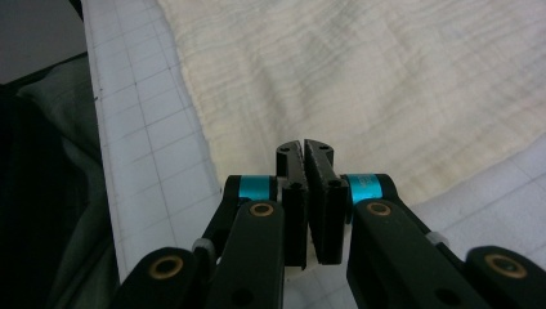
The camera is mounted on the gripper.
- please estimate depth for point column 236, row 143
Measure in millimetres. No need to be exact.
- roughly 141mm
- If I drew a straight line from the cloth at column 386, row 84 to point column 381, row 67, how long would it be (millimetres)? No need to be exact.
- roughly 12mm
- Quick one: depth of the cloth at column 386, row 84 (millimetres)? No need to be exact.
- roughly 145mm
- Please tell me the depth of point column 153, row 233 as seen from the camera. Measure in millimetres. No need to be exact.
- roughly 123mm
